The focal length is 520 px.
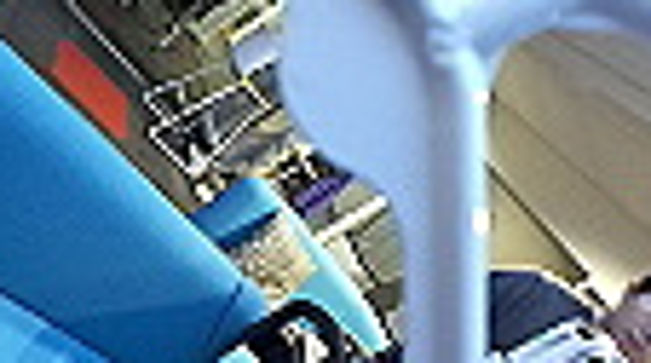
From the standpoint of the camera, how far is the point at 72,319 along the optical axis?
3.122 feet

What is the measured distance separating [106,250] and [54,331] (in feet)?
0.66

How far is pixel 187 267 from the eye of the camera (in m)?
1.02

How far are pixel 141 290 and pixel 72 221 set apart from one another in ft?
0.68

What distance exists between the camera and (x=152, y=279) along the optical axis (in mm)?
990

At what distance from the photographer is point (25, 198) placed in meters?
0.82

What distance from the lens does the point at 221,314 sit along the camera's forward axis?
1.10 meters

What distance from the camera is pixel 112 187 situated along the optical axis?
897mm

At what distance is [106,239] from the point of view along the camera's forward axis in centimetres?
91.3

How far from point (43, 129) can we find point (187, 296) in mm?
442

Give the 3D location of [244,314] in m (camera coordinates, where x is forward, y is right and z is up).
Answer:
(1.134, -0.181, -0.298)

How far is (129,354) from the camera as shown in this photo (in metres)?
1.04

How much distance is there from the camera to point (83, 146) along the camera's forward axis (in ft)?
2.83

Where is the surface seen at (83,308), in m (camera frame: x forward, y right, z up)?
(0.952, -0.474, -0.249)

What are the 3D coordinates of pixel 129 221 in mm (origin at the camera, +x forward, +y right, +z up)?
(923, -364, -75)

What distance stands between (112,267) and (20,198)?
0.22 metres
